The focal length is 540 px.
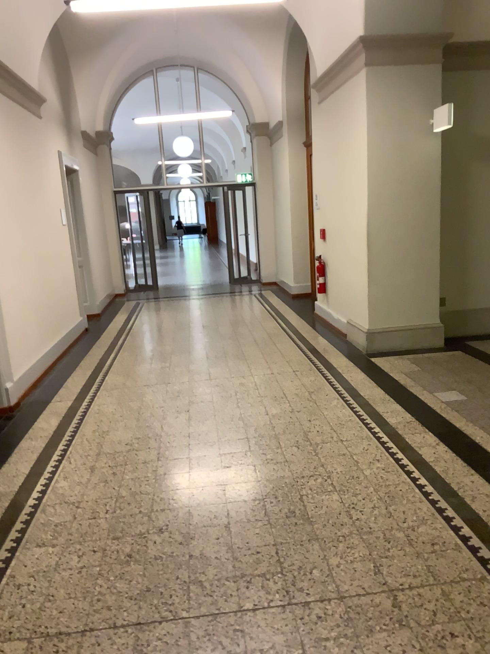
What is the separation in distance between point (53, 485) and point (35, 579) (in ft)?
2.89

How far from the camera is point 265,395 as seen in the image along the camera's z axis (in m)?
4.49

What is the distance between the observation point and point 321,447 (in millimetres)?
3484

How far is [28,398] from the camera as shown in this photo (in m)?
4.95

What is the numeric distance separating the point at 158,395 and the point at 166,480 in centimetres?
154

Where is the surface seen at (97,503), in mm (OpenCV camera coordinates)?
(-815, 973, 2955)

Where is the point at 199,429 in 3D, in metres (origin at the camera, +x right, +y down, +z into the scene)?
(-0.34, 0.75, 3.90)

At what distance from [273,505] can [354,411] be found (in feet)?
4.69

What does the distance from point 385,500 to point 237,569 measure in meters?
0.90

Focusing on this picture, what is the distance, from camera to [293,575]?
2.29 meters

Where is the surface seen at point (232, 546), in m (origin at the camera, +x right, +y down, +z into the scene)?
(-0.06, 1.03, 2.51)

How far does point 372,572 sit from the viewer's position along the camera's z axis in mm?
2266

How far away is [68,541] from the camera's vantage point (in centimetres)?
262

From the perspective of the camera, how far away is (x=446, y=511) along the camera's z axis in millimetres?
2658

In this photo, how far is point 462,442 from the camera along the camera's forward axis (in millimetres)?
3420

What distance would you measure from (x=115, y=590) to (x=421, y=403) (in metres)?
2.69

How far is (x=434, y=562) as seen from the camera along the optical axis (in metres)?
2.31
